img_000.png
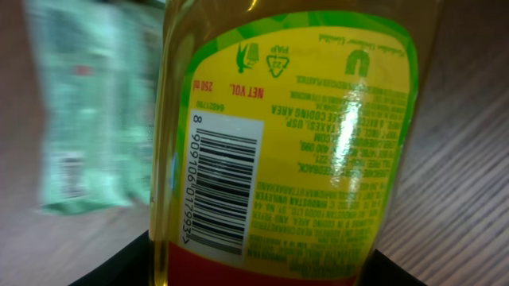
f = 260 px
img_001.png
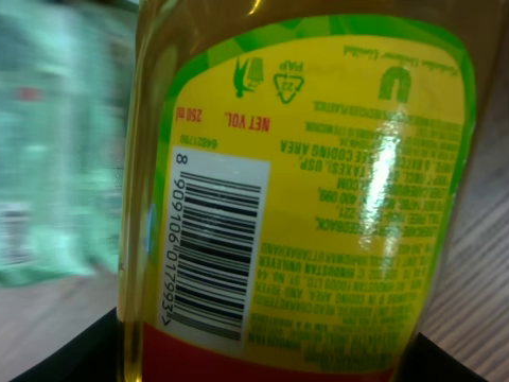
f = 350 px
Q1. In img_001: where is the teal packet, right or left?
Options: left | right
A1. left

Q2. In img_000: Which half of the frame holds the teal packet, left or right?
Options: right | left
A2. left

